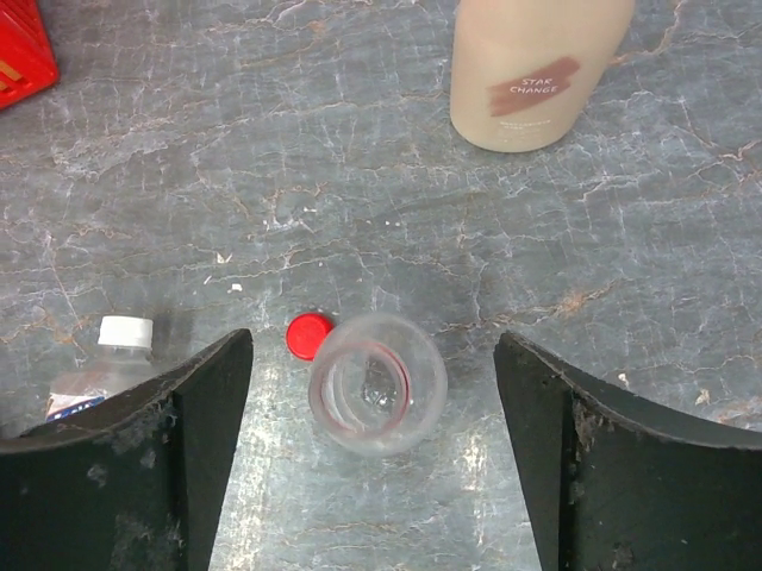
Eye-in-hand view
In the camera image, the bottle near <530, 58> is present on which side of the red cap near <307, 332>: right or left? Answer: right
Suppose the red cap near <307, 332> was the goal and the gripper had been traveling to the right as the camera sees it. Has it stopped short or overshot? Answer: overshot
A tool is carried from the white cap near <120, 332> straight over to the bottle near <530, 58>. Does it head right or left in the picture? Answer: right
